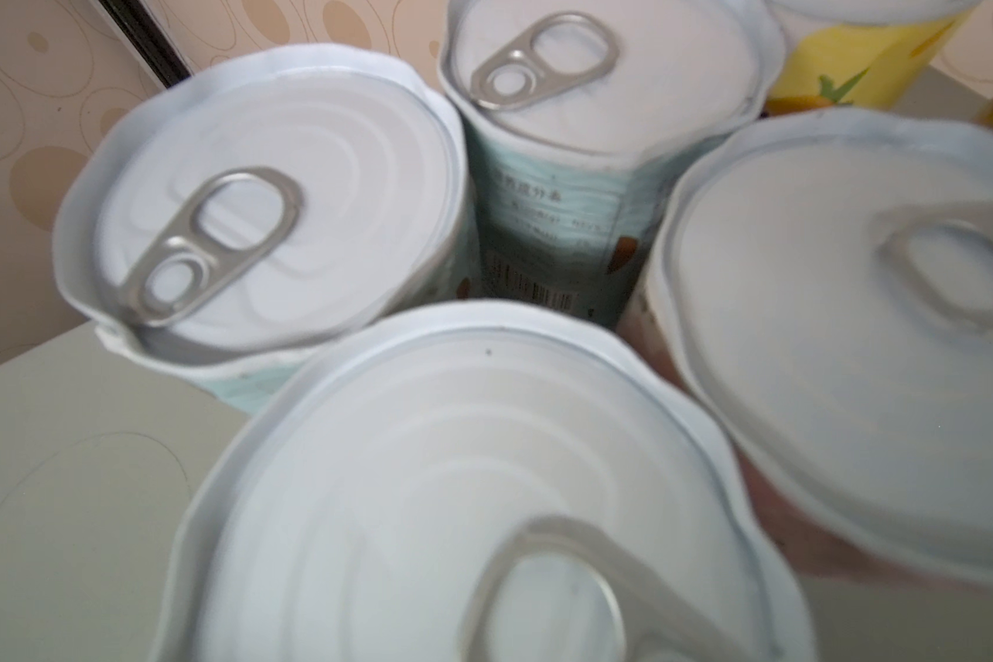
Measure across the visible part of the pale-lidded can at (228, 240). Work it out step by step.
Actual size ≈ 7.0 cm
Edge pixels: (88, 316), (458, 118)
Apparent size = √((458 − 88)² + (316 − 118)²) = 420 px
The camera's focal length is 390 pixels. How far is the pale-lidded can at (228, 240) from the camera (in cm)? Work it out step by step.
Depth = focal length × actual size / apparent size = 390 × 7.0 / 420 = 6.5 cm
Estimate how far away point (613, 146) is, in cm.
7.5
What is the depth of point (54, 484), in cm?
11.5
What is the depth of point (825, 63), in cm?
9.2
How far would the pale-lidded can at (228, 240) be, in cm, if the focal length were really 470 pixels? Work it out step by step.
Depth = focal length × actual size / apparent size = 470 × 7.0 / 420 = 7.8 cm
